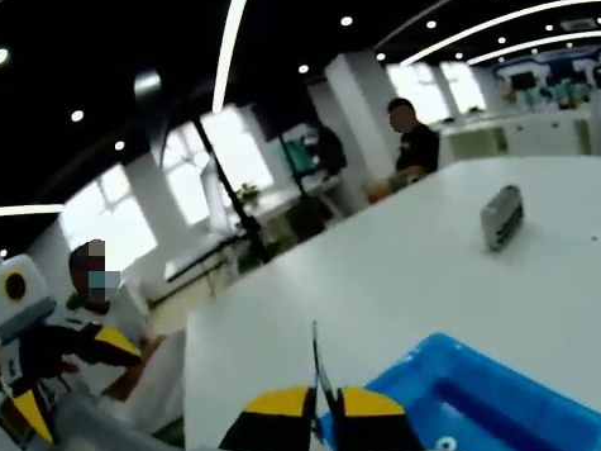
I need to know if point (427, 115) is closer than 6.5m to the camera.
yes
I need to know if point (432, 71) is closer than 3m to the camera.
no
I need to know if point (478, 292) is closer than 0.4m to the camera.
yes
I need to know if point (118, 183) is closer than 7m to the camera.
yes
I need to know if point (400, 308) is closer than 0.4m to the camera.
yes
